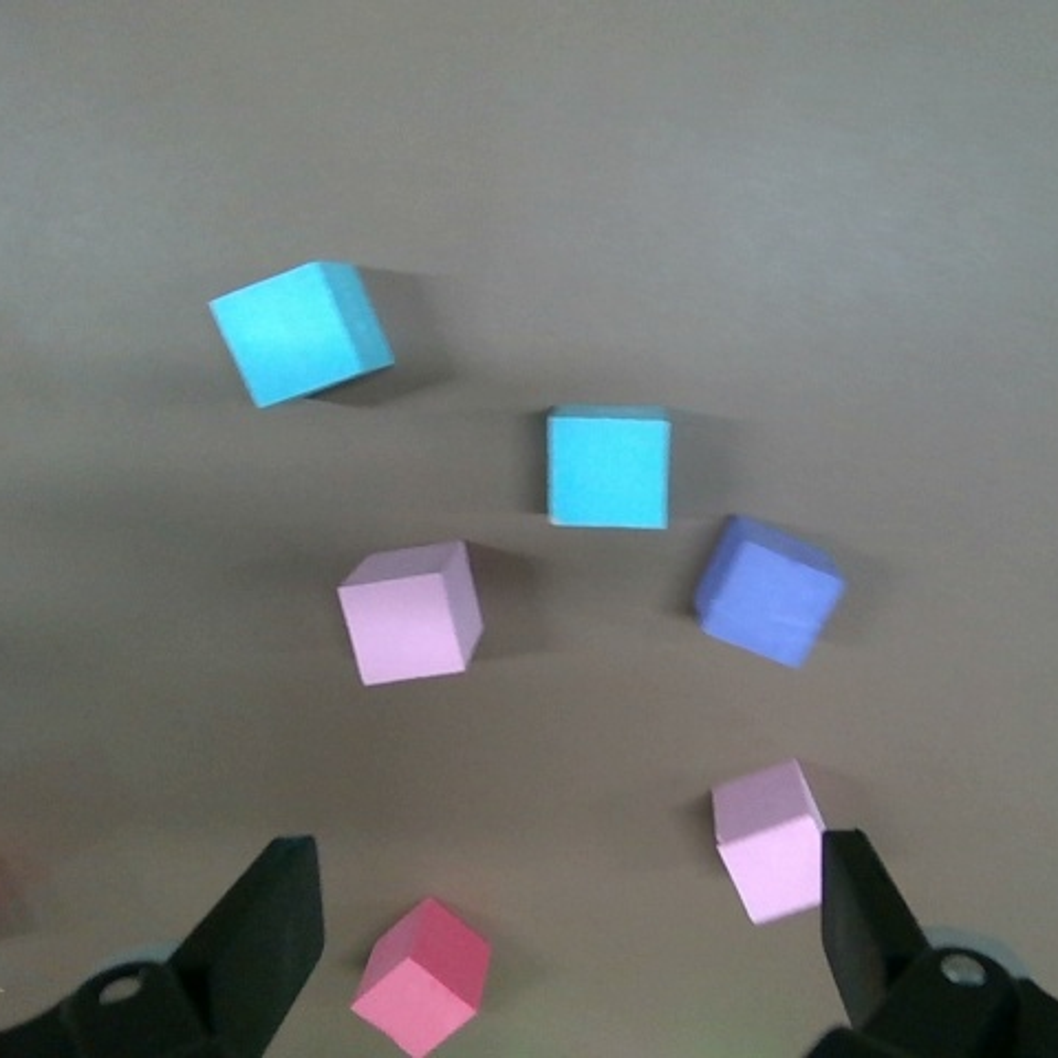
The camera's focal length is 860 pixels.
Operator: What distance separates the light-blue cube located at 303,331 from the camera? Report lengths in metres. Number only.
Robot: 0.43
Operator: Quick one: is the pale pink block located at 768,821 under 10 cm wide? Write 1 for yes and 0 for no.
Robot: 1
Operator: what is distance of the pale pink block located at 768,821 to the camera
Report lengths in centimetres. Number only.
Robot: 51
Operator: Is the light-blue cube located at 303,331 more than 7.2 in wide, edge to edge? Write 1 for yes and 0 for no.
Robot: 0
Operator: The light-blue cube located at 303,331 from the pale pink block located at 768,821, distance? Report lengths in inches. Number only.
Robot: 15
